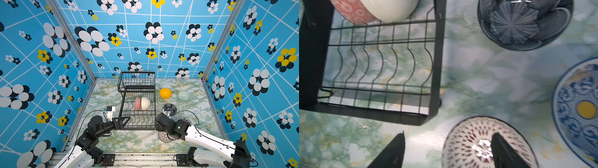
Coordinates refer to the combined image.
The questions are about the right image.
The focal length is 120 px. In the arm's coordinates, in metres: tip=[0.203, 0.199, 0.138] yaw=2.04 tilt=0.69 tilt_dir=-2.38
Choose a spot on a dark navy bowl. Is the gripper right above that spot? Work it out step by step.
Dark navy bowl: pixel (524, 7)
Where the gripper would land: (462, 115)
Gap right in the image ≈ 0.104 m
Gap up in the image ≈ 0.163 m
Image right, in the arm's axes = (cos(yaw), sin(yaw)) = (cos(2.04), sin(2.04)) = (-0.452, 0.892)
Image up, in the arm's axes = (-sin(yaw), cos(yaw)) = (-0.892, -0.452)
Move = gap right × image right + gap up × image up = 0.104 × (-0.452, 0.892) + 0.163 × (-0.892, -0.452) = (-0.192, 0.019) m
New position = tip + move = (0.203, 0.199) + (-0.192, 0.019) = (0.011, 0.218) m
Length of the move = √((-0.192)² + 0.019²) = 0.193 m
Lined up (within 0.02 m)? 0.193 ≥ 0.02, so no
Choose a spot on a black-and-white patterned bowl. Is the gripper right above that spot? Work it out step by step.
Black-and-white patterned bowl: pixel (517, 18)
Where the gripper would land: (462, 115)
Gap right in the image ≈ 0.095 m
Gap up in the image ≈ 0.148 m
Image right, in the arm's axes = (cos(yaw), sin(yaw)) = (cos(2.04), sin(2.04)) = (-0.452, 0.892)
Image up, in the arm's axes = (-sin(yaw), cos(yaw)) = (-0.892, -0.452)
Move = gap right × image right + gap up × image up = 0.095 × (-0.452, 0.892) + 0.148 × (-0.892, -0.452) = (-0.175, 0.018) m
New position = tip + move = (0.203, 0.199) + (-0.175, 0.018) = (0.028, 0.217) m
Length of the move = √((-0.175)² + 0.018²) = 0.176 m
Lined up (within 0.02 m)? 0.176 ≥ 0.02, so no
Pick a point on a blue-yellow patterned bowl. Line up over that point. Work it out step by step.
Blue-yellow patterned bowl: pixel (584, 109)
Where the gripper would land: (462, 115)
Gap right in the image ≈ 0.174 m
Gap up in the image ≈ 0.015 m
Image right, in the arm's axes = (cos(yaw), sin(yaw)) = (cos(2.04), sin(2.04)) = (-0.452, 0.892)
Image up, in the arm's axes = (-sin(yaw), cos(yaw)) = (-0.892, -0.452)
Move = gap right × image right + gap up × image up = 0.174 × (-0.452, 0.892) + 0.015 × (-0.892, -0.452) = (-0.092, 0.148) m
New position = tip + move = (0.203, 0.199) + (-0.092, 0.148) = (0.111, 0.347) m
Length of the move = √((-0.092)² + 0.148²) = 0.174 m
Lined up before the move (within 0.02 m)? 0.174 ≥ 0.02, so no
